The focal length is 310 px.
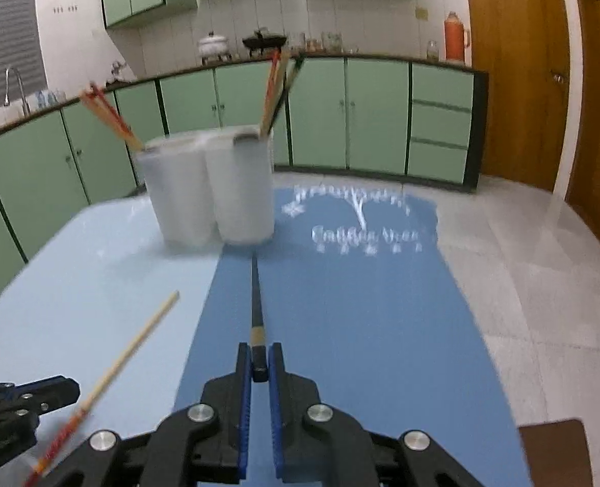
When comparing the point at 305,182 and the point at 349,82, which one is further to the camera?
the point at 305,182

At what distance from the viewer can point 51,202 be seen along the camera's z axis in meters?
1.211

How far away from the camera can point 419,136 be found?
5.512ft

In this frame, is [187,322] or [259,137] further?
[259,137]

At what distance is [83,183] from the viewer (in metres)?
1.396

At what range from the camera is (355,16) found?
5.862 feet

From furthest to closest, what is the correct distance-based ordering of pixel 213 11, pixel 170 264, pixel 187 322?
1. pixel 213 11
2. pixel 170 264
3. pixel 187 322

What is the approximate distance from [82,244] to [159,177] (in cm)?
19.2

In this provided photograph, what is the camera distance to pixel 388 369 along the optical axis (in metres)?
0.214

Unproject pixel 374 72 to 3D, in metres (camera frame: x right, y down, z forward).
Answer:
(0.444, -0.971, 1.547)

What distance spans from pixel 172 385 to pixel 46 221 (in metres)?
1.555

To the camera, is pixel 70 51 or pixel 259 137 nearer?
pixel 259 137

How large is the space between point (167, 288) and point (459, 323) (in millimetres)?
287

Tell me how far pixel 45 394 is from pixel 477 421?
0.290 metres

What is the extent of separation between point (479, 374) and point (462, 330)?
47 mm

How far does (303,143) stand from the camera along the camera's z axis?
1.911m

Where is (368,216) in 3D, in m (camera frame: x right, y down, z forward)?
(0.091, -0.037, 0.411)

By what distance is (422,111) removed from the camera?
159.0cm

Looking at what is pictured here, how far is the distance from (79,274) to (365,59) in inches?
68.65

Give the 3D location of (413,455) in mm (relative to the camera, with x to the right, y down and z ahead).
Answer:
(29, 49, 59)

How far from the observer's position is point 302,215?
16.35 inches

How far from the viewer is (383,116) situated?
1.680m

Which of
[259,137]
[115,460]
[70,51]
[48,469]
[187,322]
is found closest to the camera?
[115,460]
